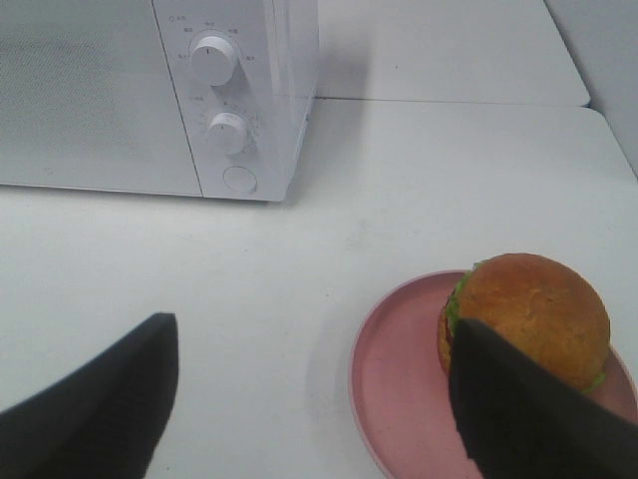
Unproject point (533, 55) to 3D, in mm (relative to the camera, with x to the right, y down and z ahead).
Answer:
(335, -259, 785)

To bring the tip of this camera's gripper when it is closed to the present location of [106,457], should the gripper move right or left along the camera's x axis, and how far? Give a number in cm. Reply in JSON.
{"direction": "left", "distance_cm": 3.3}

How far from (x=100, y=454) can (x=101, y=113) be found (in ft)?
1.564

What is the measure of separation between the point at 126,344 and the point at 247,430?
1.031 feet

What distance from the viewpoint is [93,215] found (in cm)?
56.1

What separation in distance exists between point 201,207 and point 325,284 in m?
0.181

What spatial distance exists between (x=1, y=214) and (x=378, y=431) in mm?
478

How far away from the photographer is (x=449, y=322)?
377 millimetres

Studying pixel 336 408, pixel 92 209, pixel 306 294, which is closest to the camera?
pixel 336 408

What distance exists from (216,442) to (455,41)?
0.713 meters

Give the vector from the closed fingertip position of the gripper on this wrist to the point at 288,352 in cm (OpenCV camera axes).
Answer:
(-2.6, 8.1, 30.5)

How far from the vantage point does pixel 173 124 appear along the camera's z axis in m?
0.492

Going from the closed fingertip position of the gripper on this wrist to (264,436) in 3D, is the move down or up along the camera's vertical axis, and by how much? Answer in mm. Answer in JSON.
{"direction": "down", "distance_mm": 130}

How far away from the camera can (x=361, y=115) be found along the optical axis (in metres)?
0.688

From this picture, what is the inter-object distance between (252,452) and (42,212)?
0.377 m

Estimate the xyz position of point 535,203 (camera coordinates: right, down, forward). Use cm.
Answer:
(23.7, -2.0, 54.9)

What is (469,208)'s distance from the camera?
1.794 ft

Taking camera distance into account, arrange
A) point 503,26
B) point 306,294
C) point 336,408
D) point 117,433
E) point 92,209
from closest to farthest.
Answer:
point 117,433
point 336,408
point 306,294
point 92,209
point 503,26

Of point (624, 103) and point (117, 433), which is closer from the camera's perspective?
point (117, 433)

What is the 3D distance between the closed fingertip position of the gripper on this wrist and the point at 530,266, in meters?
0.275

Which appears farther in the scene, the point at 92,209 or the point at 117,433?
the point at 92,209

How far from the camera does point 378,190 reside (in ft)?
1.882

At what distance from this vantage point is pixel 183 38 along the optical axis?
1.395 ft

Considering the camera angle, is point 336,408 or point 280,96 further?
point 280,96

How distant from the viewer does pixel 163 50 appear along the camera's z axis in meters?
0.436

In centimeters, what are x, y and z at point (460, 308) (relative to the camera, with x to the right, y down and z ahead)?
(10.3, 6.4, 36.5)

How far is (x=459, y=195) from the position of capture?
56.3 cm
